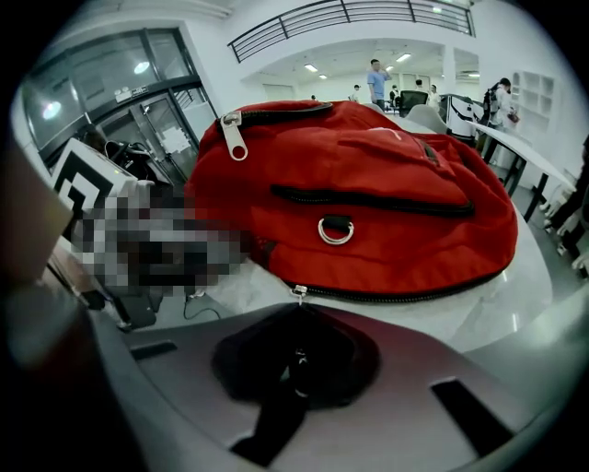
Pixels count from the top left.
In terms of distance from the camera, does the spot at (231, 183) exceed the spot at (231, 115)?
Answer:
Yes.
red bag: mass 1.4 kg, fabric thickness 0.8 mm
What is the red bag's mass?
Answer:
1.4 kg
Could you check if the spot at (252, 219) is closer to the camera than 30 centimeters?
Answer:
Yes.
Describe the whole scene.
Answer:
A wide-angle view shows a red bag on a white table, with part of a gripper in the foreground and a pixelated patch to the left. Behind it is a bright room with white walls, glass doors and several people. A dark railing runs along an upper level.
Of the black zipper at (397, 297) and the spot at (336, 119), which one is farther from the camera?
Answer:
Of the spot at (336, 119) and the black zipper at (397, 297), the camera is farther from the spot at (336, 119).
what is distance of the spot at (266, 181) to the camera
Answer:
The camera's distance to the spot at (266, 181) comes out to 11.4 centimeters.
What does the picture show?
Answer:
A red bag with black zippers lies on a white table in a bright indoor space, with people in the background.
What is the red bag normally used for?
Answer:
It is used for carrying and storing belongings.
